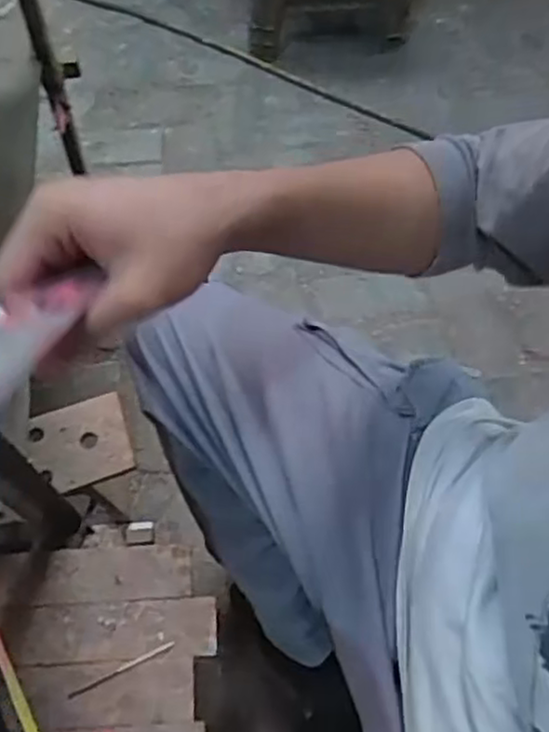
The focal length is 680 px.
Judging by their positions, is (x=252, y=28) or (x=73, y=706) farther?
(x=252, y=28)

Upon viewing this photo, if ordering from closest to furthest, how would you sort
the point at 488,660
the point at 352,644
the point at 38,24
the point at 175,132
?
the point at 488,660
the point at 352,644
the point at 38,24
the point at 175,132

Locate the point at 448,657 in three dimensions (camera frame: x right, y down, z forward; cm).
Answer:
(10.4, 17.3, 43.8)

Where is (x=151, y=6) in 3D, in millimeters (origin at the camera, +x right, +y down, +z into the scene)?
(-313, -912, 1607)

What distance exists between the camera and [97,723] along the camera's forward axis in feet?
2.11

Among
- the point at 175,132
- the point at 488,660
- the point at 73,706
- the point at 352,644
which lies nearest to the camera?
the point at 488,660

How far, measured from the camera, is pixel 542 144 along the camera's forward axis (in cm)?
36.6

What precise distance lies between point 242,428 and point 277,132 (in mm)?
1021

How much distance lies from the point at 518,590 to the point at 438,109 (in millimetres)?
1388

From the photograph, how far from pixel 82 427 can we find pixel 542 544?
1.749ft

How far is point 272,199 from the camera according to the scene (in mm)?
328

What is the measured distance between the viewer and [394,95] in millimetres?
1504

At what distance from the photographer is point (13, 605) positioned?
2.214 feet

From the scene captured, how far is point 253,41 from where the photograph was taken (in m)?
1.52

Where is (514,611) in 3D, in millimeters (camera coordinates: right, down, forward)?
(118, 120, 360)

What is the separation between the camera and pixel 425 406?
550mm

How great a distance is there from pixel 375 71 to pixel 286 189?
135.7 cm

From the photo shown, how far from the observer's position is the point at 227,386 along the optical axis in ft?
1.90

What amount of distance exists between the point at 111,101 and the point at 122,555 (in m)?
1.08

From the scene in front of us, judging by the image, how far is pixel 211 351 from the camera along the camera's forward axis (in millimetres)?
589

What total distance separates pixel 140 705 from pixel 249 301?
37.8 centimetres

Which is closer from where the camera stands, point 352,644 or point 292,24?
point 352,644
